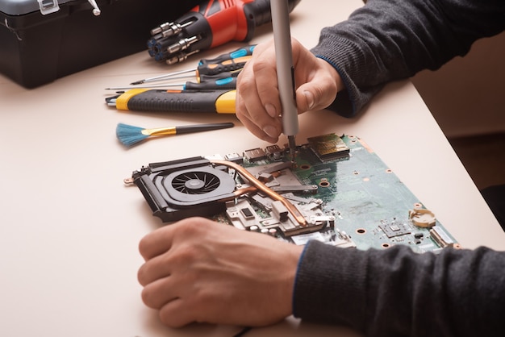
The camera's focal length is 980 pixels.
The distance from the camera to the spot at (343, 264) is 678 mm.
In this image, the depth of the circuit board component is roughly 776 mm.
Taking depth into account, the circuit board component at (297, 194) and the cooling fan at (185, 188) are 89 mm apart.
